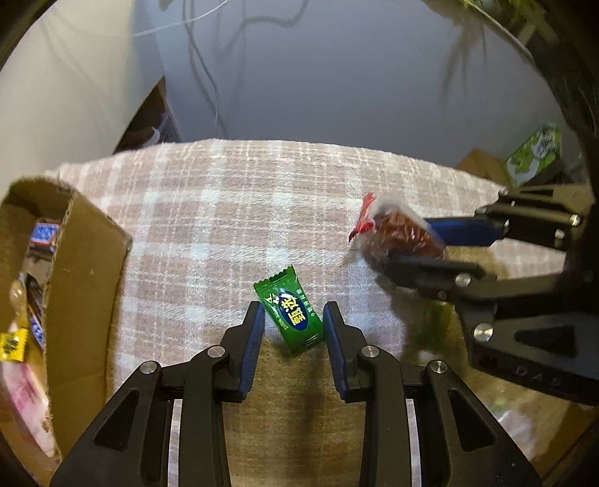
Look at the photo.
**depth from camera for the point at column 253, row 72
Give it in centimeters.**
42.5 centimeters.

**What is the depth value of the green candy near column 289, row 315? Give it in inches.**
4.8 inches.

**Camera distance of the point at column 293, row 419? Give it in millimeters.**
108 millimeters.

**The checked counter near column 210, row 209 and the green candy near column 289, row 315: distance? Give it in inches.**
3.3 inches.

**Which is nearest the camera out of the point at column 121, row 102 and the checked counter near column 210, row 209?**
The checked counter near column 210, row 209.

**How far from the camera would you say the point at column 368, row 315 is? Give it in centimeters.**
13.1 centimeters.

